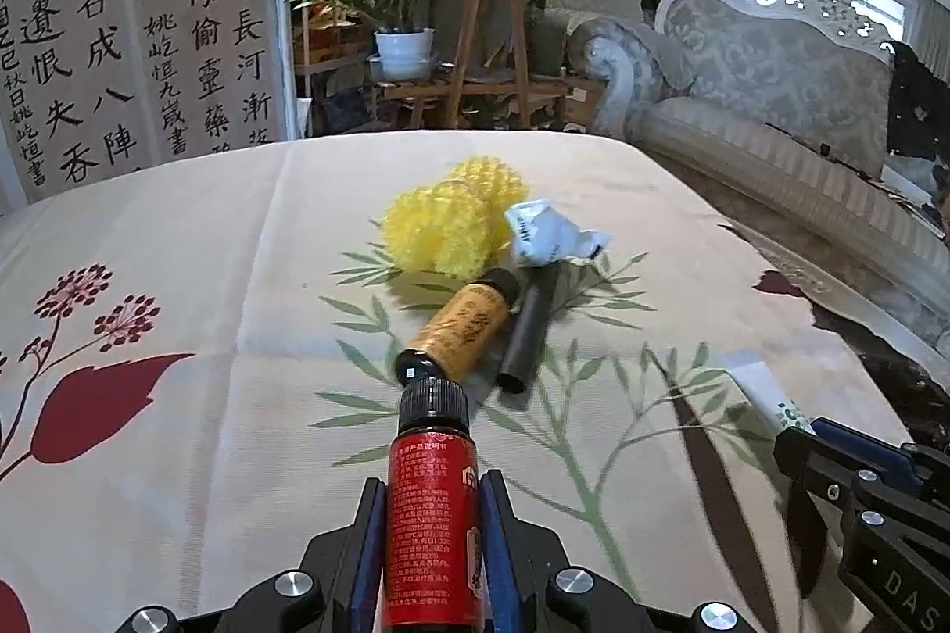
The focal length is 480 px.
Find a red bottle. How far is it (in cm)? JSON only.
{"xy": [431, 580], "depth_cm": 9.7}
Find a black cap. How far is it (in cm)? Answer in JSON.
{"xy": [431, 400], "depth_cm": 12.8}
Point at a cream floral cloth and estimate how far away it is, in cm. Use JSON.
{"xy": [127, 400], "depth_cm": 17.3}
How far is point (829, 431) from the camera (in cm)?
13.5
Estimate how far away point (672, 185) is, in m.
0.342
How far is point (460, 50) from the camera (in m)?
0.998
